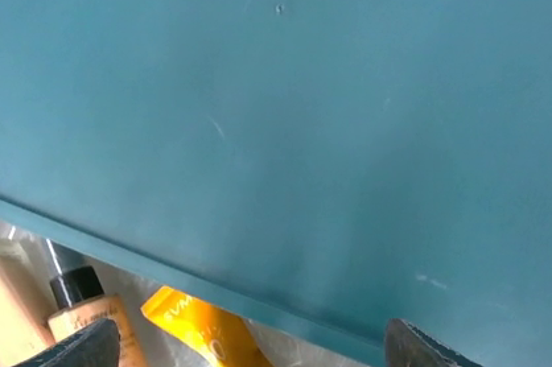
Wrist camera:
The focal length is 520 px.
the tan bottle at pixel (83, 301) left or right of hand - Left
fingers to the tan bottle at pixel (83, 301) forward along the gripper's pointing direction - 2.6 inches
